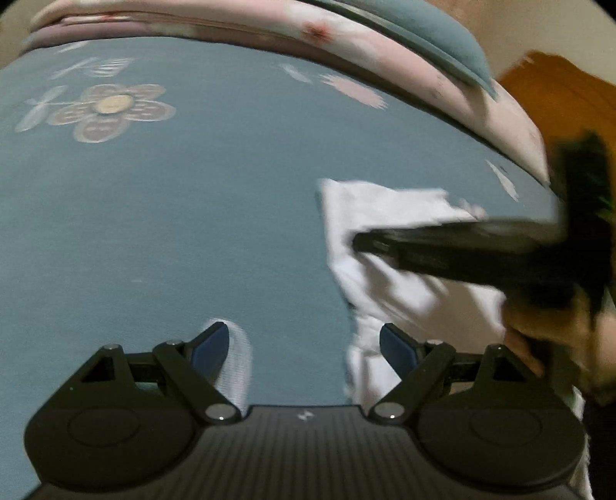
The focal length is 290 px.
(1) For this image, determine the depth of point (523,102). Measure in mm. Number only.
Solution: 927
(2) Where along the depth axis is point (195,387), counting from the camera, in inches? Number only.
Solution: 2.7
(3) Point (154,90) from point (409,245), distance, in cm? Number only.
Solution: 39.1
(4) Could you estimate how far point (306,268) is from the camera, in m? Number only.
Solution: 0.211
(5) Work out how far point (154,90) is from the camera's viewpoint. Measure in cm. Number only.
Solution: 31.4
